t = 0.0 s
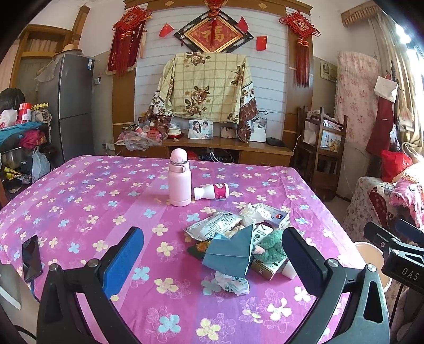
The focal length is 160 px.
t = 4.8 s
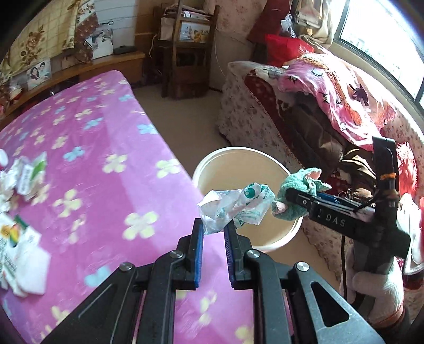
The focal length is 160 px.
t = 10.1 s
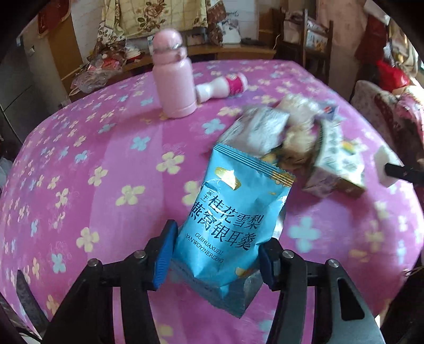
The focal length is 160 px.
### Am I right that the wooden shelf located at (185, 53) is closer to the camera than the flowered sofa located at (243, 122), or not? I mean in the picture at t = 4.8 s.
no

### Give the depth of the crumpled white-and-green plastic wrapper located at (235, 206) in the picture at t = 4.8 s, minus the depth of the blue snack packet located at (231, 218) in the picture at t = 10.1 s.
3.0 centimetres

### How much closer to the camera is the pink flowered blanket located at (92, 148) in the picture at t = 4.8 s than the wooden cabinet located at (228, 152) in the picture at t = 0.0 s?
138.0 centimetres

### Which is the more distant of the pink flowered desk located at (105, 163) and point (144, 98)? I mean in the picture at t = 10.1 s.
point (144, 98)

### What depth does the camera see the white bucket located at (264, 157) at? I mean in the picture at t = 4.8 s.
approximately 41.4 centimetres

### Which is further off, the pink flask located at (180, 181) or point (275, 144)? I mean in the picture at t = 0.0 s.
point (275, 144)

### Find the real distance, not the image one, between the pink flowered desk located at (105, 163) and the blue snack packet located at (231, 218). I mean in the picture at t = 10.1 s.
approximately 24.3 centimetres

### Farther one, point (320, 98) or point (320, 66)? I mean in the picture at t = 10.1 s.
point (320, 66)

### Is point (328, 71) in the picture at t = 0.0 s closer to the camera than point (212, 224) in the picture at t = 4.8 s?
no

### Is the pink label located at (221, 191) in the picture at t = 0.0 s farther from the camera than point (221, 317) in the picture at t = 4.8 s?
yes

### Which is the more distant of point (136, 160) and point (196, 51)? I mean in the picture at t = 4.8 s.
point (196, 51)

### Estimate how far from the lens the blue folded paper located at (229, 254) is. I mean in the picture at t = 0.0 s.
approximately 24.4 centimetres

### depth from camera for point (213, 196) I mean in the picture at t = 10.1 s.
approximately 9.9 centimetres

